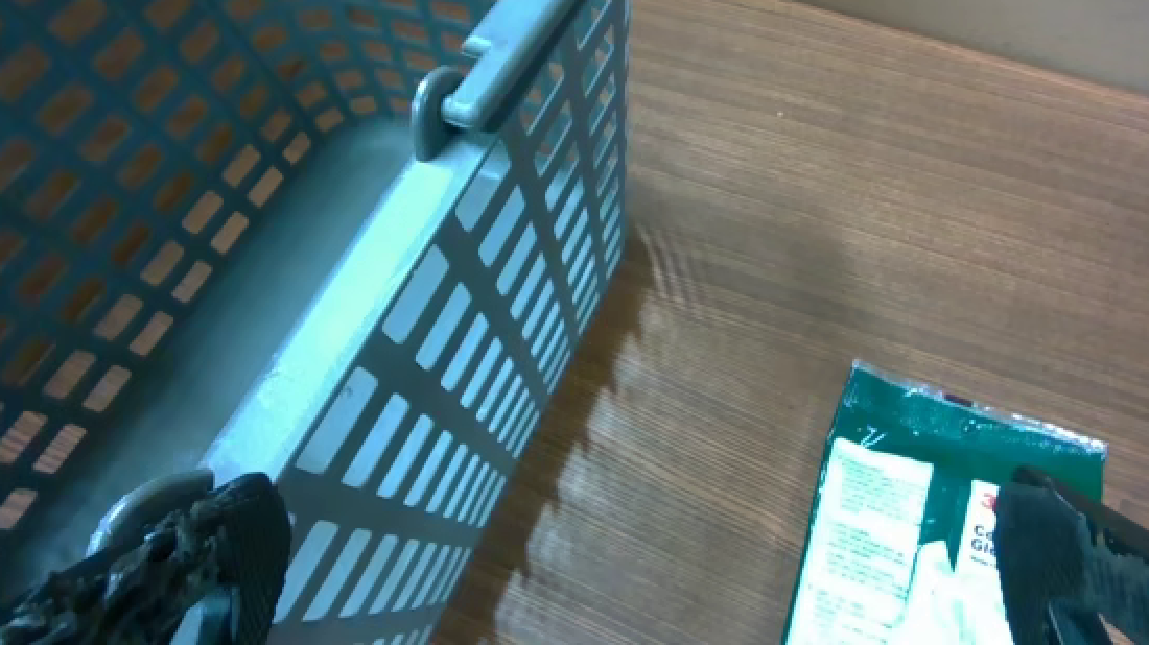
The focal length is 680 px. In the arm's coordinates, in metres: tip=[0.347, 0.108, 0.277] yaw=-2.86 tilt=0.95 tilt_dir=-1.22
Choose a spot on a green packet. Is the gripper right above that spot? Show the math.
Green packet: at (926, 449)
Spot straight below the gripper: (694, 601)
Error right in the image ≈ 0.125 m
Error up in the image ≈ 0.073 m
Image right, in the arm's axes = (cos(yaw), sin(yaw)) = (cos(-2.86), sin(-2.86)) = (-0.961, -0.278)
Image up, in the arm's axes = (-sin(yaw), cos(yaw)) = (0.278, -0.961)
Move = error right × image right + error up × image up = 0.125 × (-0.961, -0.278) + 0.073 × (0.278, -0.961) = (-0.100, -0.105) m
Target = tip + move = (0.347, 0.108) + (-0.100, -0.105) = (0.247, 0.003) m
Length of the move = √((-0.100)² + (-0.105)²) = 0.145 m
Lined up (within 0.02 m)? 0.145 ≥ 0.02, so no
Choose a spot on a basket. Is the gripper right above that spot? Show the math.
Basket: at (299, 247)
Spot straight below the gripper: (694, 601)
Error right in the image ≈ -0.246 m
Error up in the image ≈ 0.202 m
Image right, in the arm's axes = (cos(yaw), sin(yaw)) = (cos(-2.86), sin(-2.86)) = (-0.961, -0.278)
Image up, in the arm's axes = (-sin(yaw), cos(yaw)) = (0.278, -0.961)
Move = error right × image right + error up × image up = -0.246 × (-0.961, -0.278) + 0.202 × (0.278, -0.961) = (0.293, -0.126) m
Target = tip + move = (0.347, 0.108) + (0.293, -0.126) = (0.640, -0.018) m
Length of the move = √(0.293² + (-0.126)²) = 0.319 m
Lined up (within 0.02 m)? 0.319 ≥ 0.02, so no
